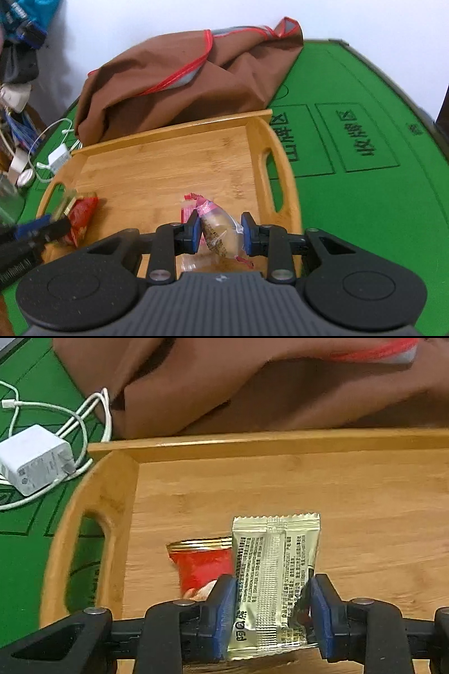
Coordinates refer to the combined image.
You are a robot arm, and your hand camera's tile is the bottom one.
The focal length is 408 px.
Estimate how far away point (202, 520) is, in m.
0.273
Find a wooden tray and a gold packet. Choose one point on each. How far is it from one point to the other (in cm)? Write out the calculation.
Wooden tray: pixel (388, 440), depth ≈ 34.4 cm
Gold packet: pixel (276, 573), depth ≈ 15.5 cm
Offset across the image ≈ 12.2 cm
Depth offset = 34.4 − 15.5 = 18.9 cm
Total distance = √(offset across the image² + depth offset²) = √(12.2² + 18.9²) = 22.5 cm
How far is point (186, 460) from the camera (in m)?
0.322
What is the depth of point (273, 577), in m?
0.154
